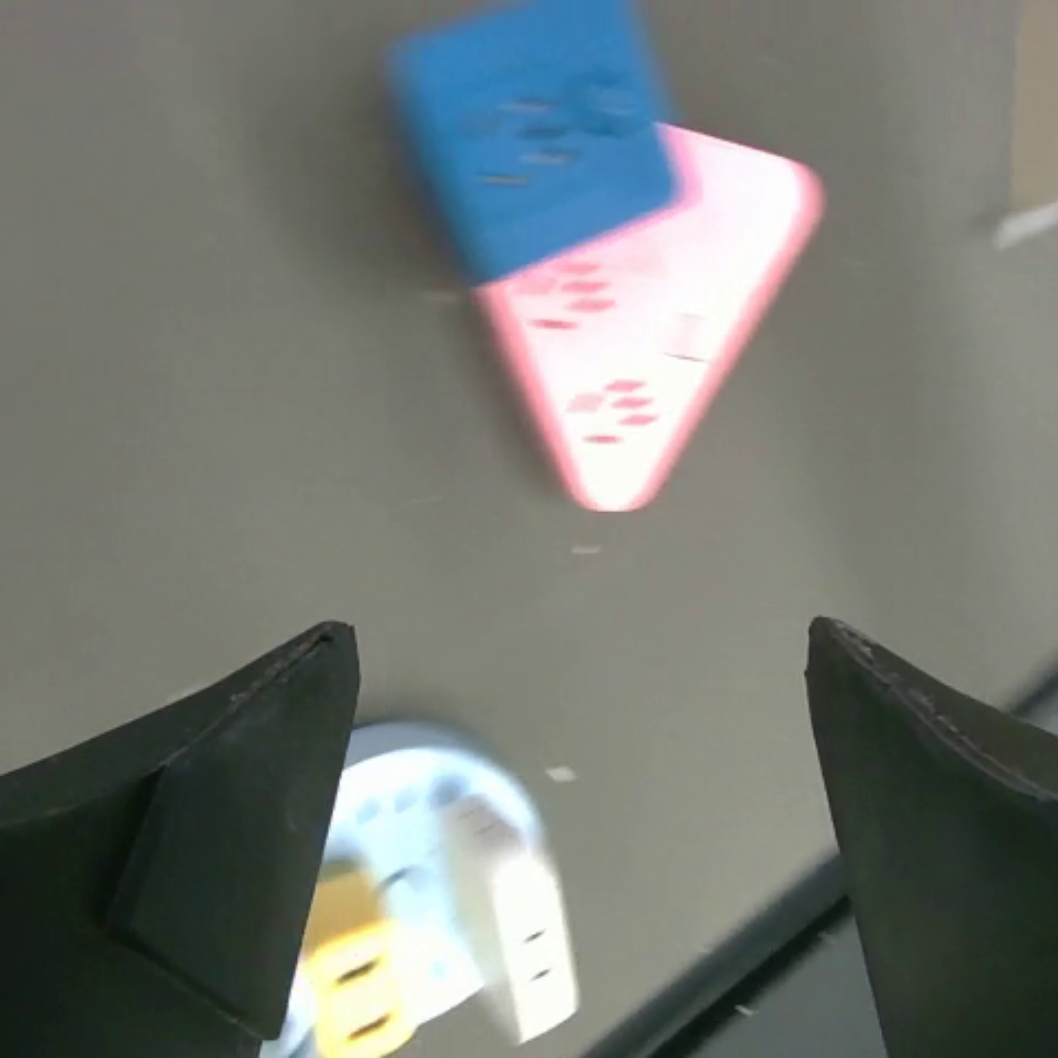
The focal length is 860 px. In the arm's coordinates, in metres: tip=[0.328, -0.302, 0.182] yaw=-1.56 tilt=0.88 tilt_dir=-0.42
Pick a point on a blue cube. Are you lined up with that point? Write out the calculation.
Blue cube: pixel (530, 100)
Going straight down, the gripper lands at: (370, 548)
Error right in the image ≈ 0.021 m
Error up in the image ≈ 0.118 m
Image right, in the arm's axes = (cos(yaw), sin(yaw)) = (cos(-1.56), sin(-1.56)) = (0.011, -1.000)
Image up, in the arm's axes = (-sin(yaw), cos(yaw)) = (1.000, 0.011)
Move = error right × image right + error up × image up = 0.021 × (0.011, -1.000) + 0.118 × (1.000, 0.011) = (0.118, -0.020) m
Target = tip + move = (0.328, -0.302) + (0.118, -0.020) = (0.446, -0.322) m
Distance to move = √(0.118² + (-0.020)²) = 0.120 m
Lined up (within 0.02 m)? 0.120 ≥ 0.02, so no
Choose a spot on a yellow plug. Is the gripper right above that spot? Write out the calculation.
Yellow plug: pixel (349, 942)
Going straight down, the gripper lands at: (370, 548)
Error right in the image ≈ -0.024 m
Error up in the image ≈ -0.101 m
Image right, in the arm's axes = (cos(yaw), sin(yaw)) = (cos(-1.56), sin(-1.56)) = (0.011, -1.000)
Image up, in the arm's axes = (-sin(yaw), cos(yaw)) = (1.000, 0.011)
Move = error right × image right + error up × image up = -0.024 × (0.011, -1.000) + (-0.101) × (1.000, 0.011) = (-0.101, 0.023) m
Target = tip + move = (0.328, -0.302) + (-0.101, 0.023) = (0.227, -0.279) m
Distance to move = √((-0.101)² + 0.023²) = 0.104 m
Lined up (within 0.02 m)? 0.104 ≥ 0.02, so no
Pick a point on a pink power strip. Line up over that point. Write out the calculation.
Pink power strip: pixel (622, 331)
Going straight down, the gripper lands at: (370, 548)
Error right in the image ≈ 0.077 m
Error up in the image ≈ 0.072 m
Image right, in the arm's axes = (cos(yaw), sin(yaw)) = (cos(-1.56), sin(-1.56)) = (0.011, -1.000)
Image up, in the arm's axes = (-sin(yaw), cos(yaw)) = (1.000, 0.011)
Move = error right × image right + error up × image up = 0.077 × (0.011, -1.000) + 0.072 × (1.000, 0.011) = (0.073, -0.076) m
Target = tip + move = (0.328, -0.302) + (0.073, -0.076) = (0.401, -0.378) m
Distance to move = √(0.073² + (-0.076)²) = 0.105 m
Lined up already (within 0.02 m)? 0.105 ≥ 0.02, so no
